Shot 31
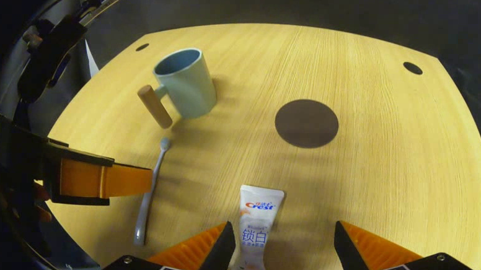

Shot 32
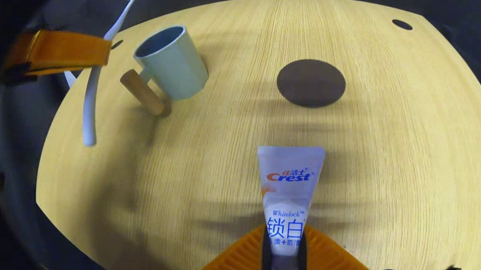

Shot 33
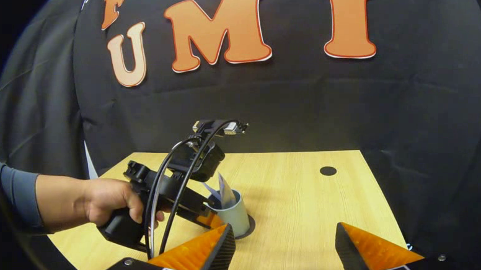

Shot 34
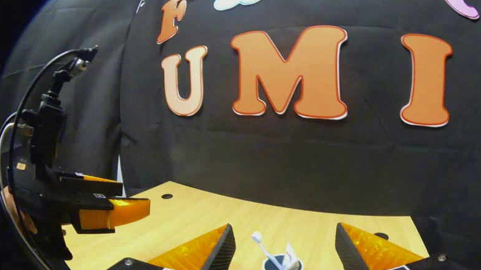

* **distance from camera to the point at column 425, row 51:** 33.4 centimetres
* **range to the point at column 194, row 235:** 55.7 centimetres
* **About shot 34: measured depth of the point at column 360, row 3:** 39.9 centimetres
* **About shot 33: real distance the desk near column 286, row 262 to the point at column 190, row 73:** 73.1 centimetres
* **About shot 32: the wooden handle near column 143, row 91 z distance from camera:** 21.5 centimetres
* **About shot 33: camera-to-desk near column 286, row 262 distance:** 30.1 centimetres
